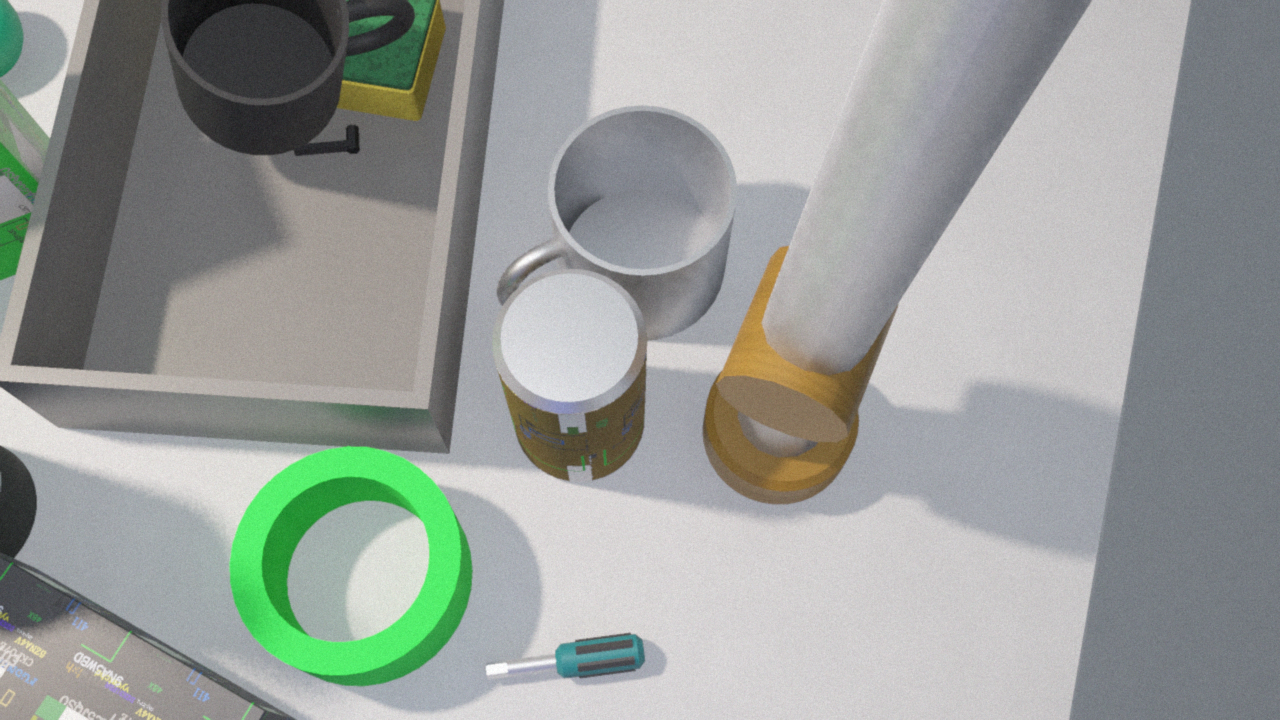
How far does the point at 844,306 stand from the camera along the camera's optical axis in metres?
0.444

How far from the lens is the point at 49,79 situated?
735 mm

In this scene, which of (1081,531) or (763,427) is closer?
(763,427)

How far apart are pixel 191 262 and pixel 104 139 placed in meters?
0.076

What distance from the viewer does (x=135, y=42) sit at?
28.02 inches

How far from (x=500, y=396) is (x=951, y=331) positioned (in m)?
0.238

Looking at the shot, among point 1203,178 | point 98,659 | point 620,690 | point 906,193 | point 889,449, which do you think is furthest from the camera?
point 1203,178

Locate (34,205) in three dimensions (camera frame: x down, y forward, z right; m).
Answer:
(-0.074, 0.625, -0.289)

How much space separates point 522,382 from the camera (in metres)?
0.547

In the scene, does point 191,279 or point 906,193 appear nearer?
point 906,193

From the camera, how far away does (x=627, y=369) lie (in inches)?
21.63

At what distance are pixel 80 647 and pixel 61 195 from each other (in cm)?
21.9

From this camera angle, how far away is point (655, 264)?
2.279 ft

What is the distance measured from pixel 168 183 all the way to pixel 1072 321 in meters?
0.489

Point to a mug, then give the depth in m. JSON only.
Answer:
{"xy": [269, 64], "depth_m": 0.677}

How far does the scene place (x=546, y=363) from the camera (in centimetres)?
55.0

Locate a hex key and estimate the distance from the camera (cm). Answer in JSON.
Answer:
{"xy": [333, 146], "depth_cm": 71.1}

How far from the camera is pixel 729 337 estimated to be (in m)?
0.685

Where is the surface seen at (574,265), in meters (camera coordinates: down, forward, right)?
(-0.045, 0.627, -0.031)
